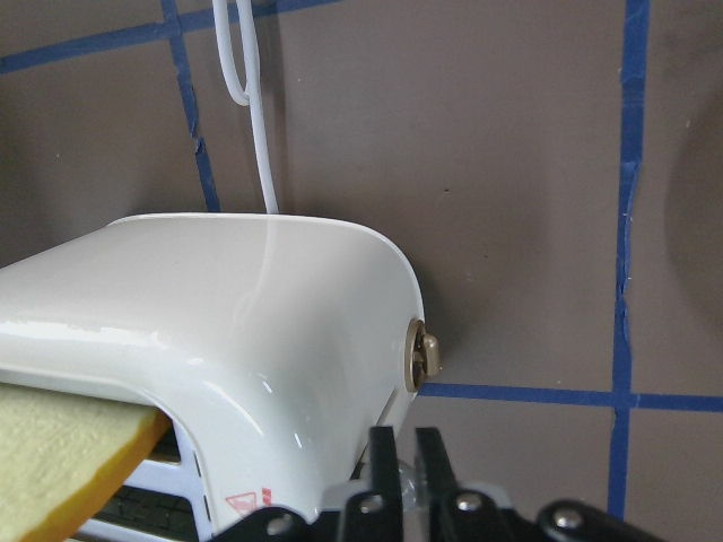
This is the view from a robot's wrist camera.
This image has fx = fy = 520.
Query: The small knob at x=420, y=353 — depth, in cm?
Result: 27.5 cm
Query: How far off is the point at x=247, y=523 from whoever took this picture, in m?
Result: 0.106 m
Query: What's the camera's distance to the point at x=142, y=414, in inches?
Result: 8.1 in
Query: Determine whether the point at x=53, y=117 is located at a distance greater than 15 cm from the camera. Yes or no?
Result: yes
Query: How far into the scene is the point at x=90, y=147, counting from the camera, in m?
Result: 0.352 m
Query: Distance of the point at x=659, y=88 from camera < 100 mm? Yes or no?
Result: no
